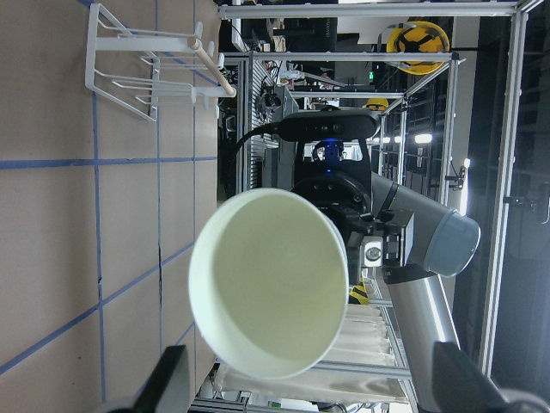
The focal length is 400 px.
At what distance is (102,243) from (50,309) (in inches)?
5.86

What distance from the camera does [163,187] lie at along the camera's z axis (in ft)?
2.954

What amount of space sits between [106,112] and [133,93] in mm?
106

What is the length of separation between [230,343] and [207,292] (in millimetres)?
31

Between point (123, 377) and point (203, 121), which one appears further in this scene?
point (203, 121)

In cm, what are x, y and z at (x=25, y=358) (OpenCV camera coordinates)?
(-31.9, 18.8, 49.7)

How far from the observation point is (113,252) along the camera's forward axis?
27.59 inches

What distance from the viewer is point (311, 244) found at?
247 mm

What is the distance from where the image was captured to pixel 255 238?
251mm

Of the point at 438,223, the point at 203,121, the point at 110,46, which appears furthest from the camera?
the point at 203,121

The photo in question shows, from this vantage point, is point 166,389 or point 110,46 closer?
point 166,389

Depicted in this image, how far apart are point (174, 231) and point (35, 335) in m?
0.474

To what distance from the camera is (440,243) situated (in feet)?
1.417

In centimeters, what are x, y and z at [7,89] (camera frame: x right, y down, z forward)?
(-31.4, -13.3, 45.6)

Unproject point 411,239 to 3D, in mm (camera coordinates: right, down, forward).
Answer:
(88, 22, 274)

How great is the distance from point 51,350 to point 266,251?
0.455 m

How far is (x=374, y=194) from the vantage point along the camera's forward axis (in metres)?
0.421

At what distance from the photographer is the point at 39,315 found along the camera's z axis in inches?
20.54

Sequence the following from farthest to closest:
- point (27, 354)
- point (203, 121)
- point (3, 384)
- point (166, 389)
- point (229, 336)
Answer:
point (203, 121) > point (27, 354) > point (3, 384) > point (229, 336) > point (166, 389)

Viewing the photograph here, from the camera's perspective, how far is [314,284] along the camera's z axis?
0.806 feet

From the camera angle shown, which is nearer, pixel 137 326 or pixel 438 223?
pixel 438 223

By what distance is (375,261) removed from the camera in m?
0.248

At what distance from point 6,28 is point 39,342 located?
15.15 inches
